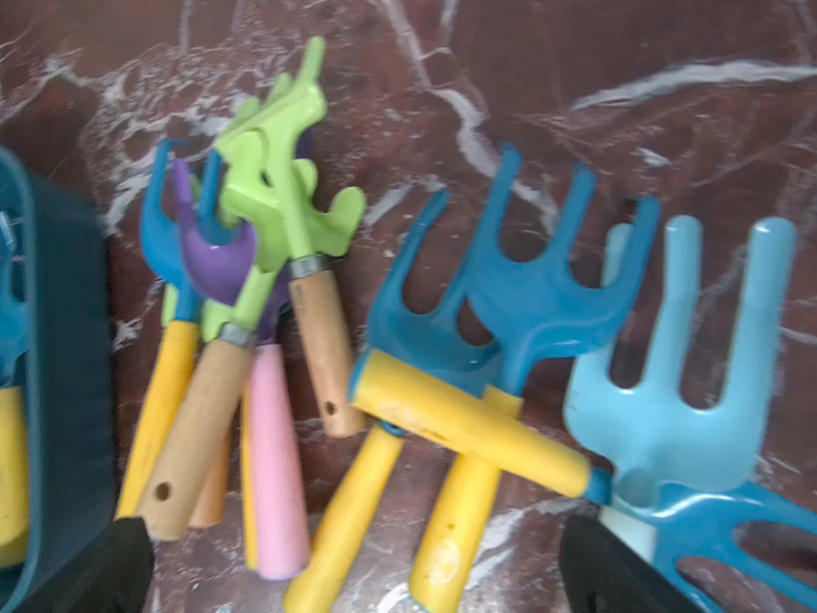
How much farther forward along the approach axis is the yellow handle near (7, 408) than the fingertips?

~6.0 in

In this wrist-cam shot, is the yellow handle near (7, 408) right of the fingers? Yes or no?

no

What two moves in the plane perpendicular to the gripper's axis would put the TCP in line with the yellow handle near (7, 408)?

left 8.7 in; down 3.9 in

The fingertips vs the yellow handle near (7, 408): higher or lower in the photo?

lower

